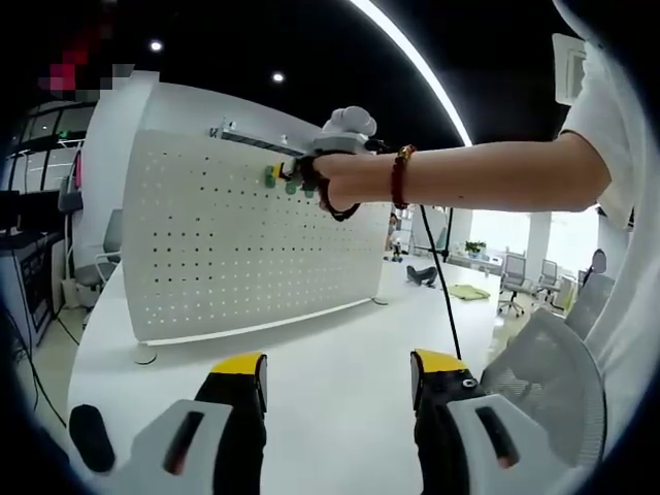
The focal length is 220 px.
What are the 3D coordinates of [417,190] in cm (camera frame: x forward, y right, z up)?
(18.3, 7.4, 5.7)

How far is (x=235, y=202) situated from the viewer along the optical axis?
353 mm

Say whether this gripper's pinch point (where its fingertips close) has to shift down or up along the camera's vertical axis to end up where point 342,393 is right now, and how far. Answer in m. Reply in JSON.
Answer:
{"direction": "down", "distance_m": 0.166}

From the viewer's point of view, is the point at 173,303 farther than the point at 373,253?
No

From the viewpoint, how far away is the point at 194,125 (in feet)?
6.21

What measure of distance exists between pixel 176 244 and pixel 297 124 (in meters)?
3.33

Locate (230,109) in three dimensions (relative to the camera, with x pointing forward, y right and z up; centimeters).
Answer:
(216.3, -137.3, 187.1)

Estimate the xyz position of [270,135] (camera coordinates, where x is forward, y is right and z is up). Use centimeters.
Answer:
(270.1, -92.3, 167.2)

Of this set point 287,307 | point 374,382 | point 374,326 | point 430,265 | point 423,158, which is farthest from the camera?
point 430,265

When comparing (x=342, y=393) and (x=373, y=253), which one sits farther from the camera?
(x=373, y=253)

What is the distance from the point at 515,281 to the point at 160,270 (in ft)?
13.90

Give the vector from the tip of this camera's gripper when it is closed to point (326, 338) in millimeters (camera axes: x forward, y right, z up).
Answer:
(327, -17, -137)

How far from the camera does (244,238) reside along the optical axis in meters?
0.38

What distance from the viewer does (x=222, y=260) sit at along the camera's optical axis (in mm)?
357

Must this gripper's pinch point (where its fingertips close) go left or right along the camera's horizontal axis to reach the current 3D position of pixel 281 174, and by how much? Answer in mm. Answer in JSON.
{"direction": "left", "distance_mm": 85}

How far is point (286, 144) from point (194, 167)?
7.739 ft

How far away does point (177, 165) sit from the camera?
26.2cm

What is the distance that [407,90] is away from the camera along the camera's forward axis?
7.575ft

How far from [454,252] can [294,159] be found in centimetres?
363.0

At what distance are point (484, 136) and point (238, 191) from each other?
168.95 inches

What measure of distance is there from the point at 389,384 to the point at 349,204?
296mm

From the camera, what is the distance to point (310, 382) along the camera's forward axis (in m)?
0.30

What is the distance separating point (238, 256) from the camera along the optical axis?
1.246ft

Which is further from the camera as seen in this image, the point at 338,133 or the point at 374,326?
the point at 374,326

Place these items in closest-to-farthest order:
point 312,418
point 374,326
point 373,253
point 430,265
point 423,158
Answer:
point 423,158 < point 312,418 < point 374,326 < point 373,253 < point 430,265

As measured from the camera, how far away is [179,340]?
0.31 meters

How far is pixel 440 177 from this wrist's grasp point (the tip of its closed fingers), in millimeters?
154
